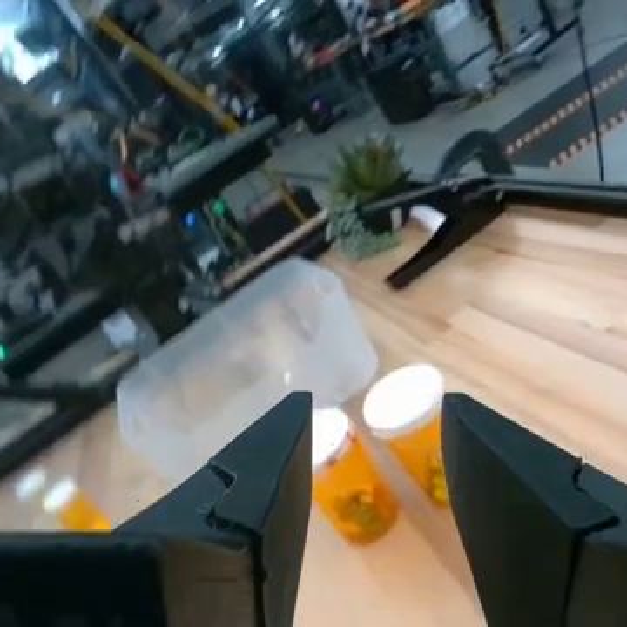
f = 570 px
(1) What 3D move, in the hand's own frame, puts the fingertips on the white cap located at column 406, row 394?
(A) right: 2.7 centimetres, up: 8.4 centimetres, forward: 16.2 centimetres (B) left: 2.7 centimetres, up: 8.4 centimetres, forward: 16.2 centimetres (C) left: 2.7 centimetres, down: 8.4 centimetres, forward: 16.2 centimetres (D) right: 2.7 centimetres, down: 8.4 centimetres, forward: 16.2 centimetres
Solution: D
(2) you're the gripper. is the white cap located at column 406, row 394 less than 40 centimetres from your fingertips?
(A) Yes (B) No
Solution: A
